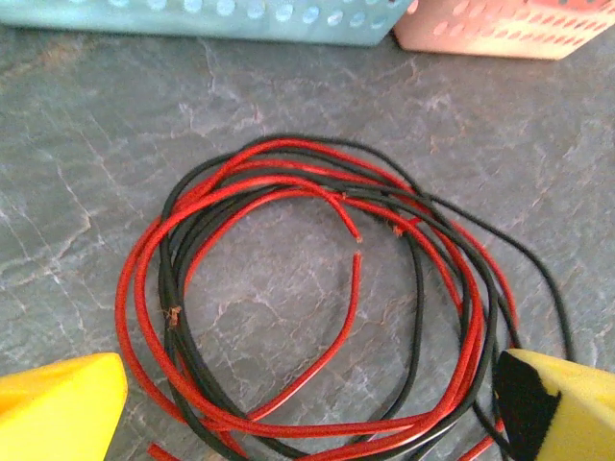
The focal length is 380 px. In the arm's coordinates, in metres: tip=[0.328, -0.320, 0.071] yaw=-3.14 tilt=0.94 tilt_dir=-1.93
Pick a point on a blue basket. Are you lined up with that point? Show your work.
Blue basket: at (314, 21)
Where the gripper would land, going straight down: (244, 378)
Offset right in the picture ≈ 0.020 m
Offset up in the picture ≈ 0.170 m
Picture right, in the arm's axes = (cos(yaw), sin(yaw)) = (cos(-3.14), sin(-3.14)) = (-1.000, -0.002)
Picture up, in the arm's axes = (-sin(yaw), cos(yaw)) = (0.002, -1.000)
Move = offset right × picture right + offset up × picture up = 0.020 × (-1.000, -0.002) + 0.170 × (0.002, -1.000) = (-0.020, -0.170) m
Target = tip + move = (0.328, -0.320) + (-0.020, -0.170) = (0.308, -0.490) m
Length of the move = √((-0.020)² + (-0.170)²) = 0.171 m
Lined up (within 0.02 m)? 0.171 ≥ 0.02, so no
